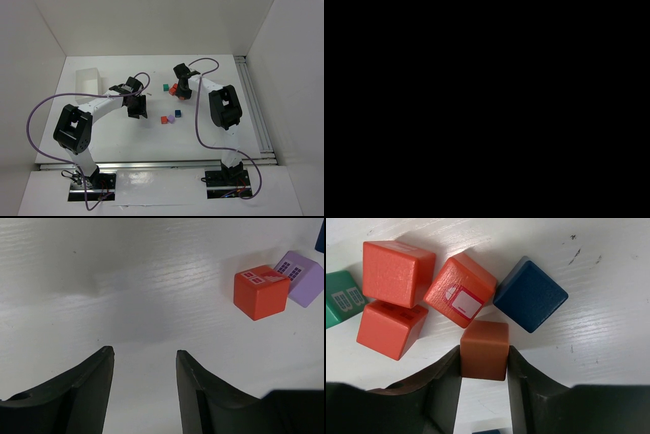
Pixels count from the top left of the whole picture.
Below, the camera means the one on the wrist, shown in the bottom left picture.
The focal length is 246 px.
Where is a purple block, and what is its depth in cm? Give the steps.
Pixel: (303, 278)
Opposite edges: (281, 259), (319, 294)
Size in the image = sqrt((319 - 281)^2 + (294 - 259)^2) = 52 px
Physical size ≈ 4.2 cm
Distance from the camera = focal length * physical size / size in the image = 246 * 4.2 / 52 = 19.9 cm
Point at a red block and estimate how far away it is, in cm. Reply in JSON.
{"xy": [260, 291], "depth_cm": 17.8}
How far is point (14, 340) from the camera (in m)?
0.171
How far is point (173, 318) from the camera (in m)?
0.205
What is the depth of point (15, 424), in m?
0.048
